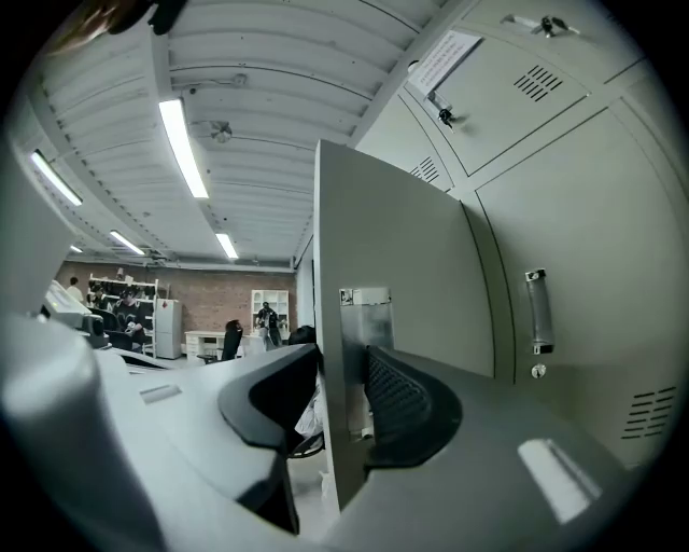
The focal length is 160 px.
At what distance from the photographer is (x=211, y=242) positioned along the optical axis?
120.61 inches

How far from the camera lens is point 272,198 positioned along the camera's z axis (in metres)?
2.23

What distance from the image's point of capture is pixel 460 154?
218 millimetres

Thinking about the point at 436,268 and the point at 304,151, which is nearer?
the point at 436,268

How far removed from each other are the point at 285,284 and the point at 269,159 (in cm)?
359.0

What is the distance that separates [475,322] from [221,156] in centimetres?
238.3

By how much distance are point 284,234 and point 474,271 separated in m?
3.53

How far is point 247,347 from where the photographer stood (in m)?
2.33

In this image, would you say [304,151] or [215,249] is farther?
[215,249]

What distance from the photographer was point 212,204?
6.694 ft

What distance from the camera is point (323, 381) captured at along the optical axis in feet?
0.30

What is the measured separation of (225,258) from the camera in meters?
3.95

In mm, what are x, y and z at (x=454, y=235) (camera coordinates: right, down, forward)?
(126, -42, 164)

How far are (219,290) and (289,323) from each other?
224.1 centimetres

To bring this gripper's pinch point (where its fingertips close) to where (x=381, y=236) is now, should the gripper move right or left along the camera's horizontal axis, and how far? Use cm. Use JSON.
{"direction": "right", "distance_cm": 3.5}

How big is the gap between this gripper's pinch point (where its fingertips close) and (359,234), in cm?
8.3

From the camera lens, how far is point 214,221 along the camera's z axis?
7.947ft

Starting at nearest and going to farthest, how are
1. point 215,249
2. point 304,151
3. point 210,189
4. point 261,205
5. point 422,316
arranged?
point 422,316
point 304,151
point 210,189
point 261,205
point 215,249

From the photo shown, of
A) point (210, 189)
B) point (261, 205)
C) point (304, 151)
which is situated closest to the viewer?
point (304, 151)

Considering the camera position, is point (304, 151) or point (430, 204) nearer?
point (430, 204)

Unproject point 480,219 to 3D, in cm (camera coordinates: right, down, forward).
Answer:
(21.1, -8.3, 20.3)

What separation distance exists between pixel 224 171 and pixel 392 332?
8.083ft

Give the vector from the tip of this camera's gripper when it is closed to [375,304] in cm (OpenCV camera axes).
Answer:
(2.8, -3.1, 0.3)

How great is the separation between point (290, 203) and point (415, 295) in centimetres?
268.0

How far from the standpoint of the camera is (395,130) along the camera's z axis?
1.195 feet

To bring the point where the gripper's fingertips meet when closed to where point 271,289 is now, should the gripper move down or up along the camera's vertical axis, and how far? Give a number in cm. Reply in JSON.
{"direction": "down", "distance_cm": 43.6}

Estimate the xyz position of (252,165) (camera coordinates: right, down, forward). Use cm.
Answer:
(-110.0, -127.4, 158.3)
